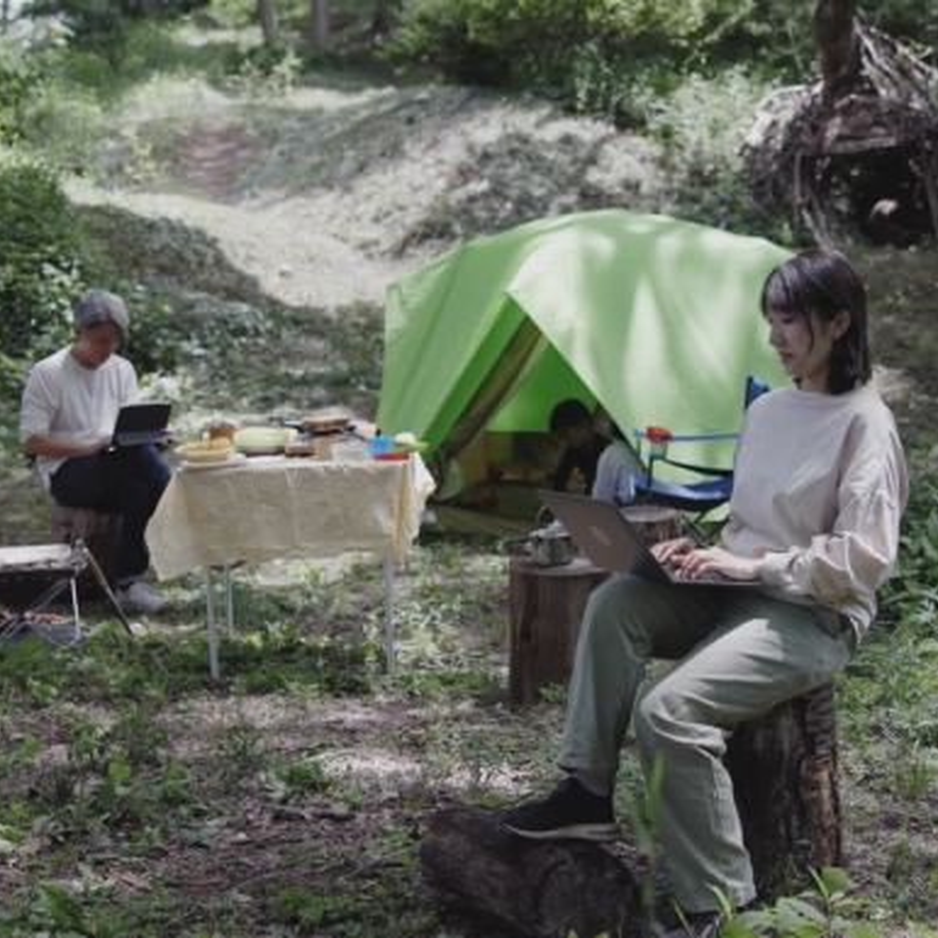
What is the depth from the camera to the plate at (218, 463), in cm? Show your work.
Edges: (178, 466), (249, 459)
True size across the view ≈ 25.0 cm
Apparent size = √((249 − 178)² + (466 − 459)²) = 71 px
Focal length ≈ 1570 px
Depth = focal length × true size / apparent size = 1570 × 25.0 / 71 = 552.8 cm
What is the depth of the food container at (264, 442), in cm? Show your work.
Edges: (233, 440), (292, 440)
True size across the view ≈ 21.6 cm
Apparent size = 292 − 233 = 59 px
Depth = focal length × true size / apparent size = 1570 × 21.6 / 59 = 574.8 cm
